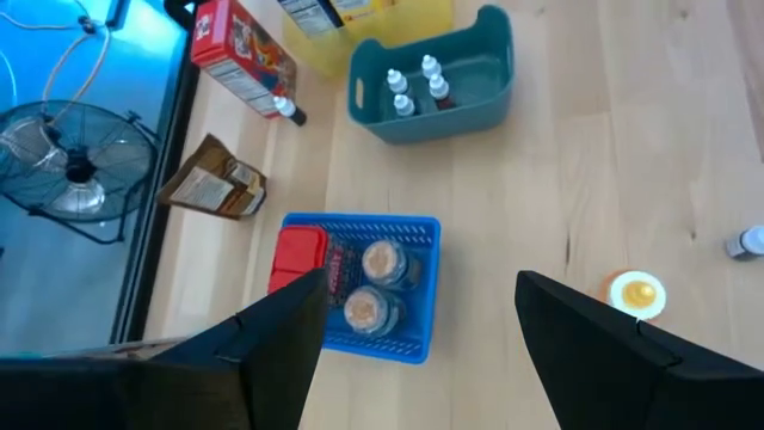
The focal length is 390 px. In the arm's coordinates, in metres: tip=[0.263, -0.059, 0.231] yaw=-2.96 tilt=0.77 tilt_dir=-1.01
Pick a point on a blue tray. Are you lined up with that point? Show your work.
Blue tray: pixel (411, 233)
Where the gripper would land if lowered vertically: (496, 336)
Gap right in the picture ≈ -0.060 m
Gap up in the picture ≈ 0.084 m
Picture right, in the arm's axes = (cos(yaw), sin(yaw)) = (cos(-2.96), sin(-2.96)) = (-0.984, -0.181)
Picture up, in the arm's axes = (-sin(yaw), cos(yaw)) = (0.181, -0.984)
Move = gap right × picture right + gap up × picture up = -0.060 × (-0.984, -0.181) + 0.084 × (0.181, -0.984) = (0.074, -0.072) m
New position = tip + move = (0.263, -0.059) + (0.074, -0.072) = (0.337, -0.131) m
Length of the move = √(0.074² + (-0.072)²) = 0.103 m
Lined up (within 0.02 m)? 0.103 ≥ 0.02, so no
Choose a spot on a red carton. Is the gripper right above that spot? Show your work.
Red carton: pixel (236, 50)
Where the gripper would land if lowered vertically: (496, 336)
Gap right in the picture ≈ -0.221 m
Gap up in the picture ≈ 0.279 m
Picture right, in the arm's axes = (cos(yaw), sin(yaw)) = (cos(-2.96), sin(-2.96)) = (-0.984, -0.181)
Picture up, in the arm's axes = (-sin(yaw), cos(yaw)) = (0.181, -0.984)
Move = gap right × picture right + gap up × picture up = -0.221 × (-0.984, -0.181) + 0.279 × (0.181, -0.984) = (0.268, -0.235) m
New position = tip + move = (0.263, -0.059) + (0.268, -0.235) = (0.531, -0.294) m
Length of the move = √(0.268² + (-0.235)²) = 0.356 m
Lined up (within 0.02 m)? 0.356 ≥ 0.02, so no
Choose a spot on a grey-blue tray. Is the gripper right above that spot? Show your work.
Grey-blue tray: pixel (490, 48)
Where the gripper would land if lowered vertically: (496, 336)
Gap right in the picture ≈ 0.023 m
Gap up in the picture ≈ 0.273 m
Picture right, in the arm's axes = (cos(yaw), sin(yaw)) = (cos(-2.96), sin(-2.96)) = (-0.984, -0.181)
Picture up, in the arm's axes = (-sin(yaw), cos(yaw)) = (0.181, -0.984)
Move = gap right × picture right + gap up × picture up = 0.023 × (-0.984, -0.181) + 0.273 × (0.181, -0.984) = (0.027, -0.273) m
New position = tip + move = (0.263, -0.059) + (0.027, -0.273) = (0.290, -0.332) m
Length of the move = √(0.027² + (-0.273)²) = 0.274 m
Lined up (within 0.02 m)? 0.274 ≥ 0.02, so no
